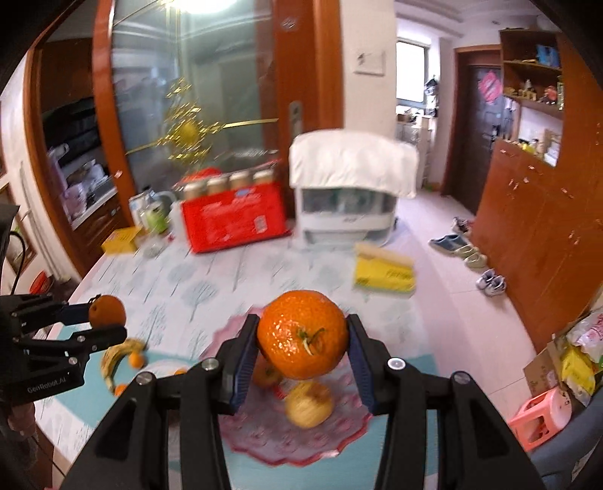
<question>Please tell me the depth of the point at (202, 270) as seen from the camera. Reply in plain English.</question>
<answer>It's 0.575 m away.</answer>
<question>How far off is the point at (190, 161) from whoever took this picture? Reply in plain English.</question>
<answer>About 0.660 m from the camera.</answer>
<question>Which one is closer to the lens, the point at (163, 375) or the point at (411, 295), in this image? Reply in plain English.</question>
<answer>That would be the point at (163, 375).</answer>
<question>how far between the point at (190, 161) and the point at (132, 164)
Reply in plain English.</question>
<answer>Close to 0.276 m.</answer>
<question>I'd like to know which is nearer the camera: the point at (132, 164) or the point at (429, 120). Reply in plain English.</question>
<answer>The nearer one is the point at (132, 164).</answer>
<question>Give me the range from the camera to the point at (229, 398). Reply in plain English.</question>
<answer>About 0.065 m from the camera.</answer>
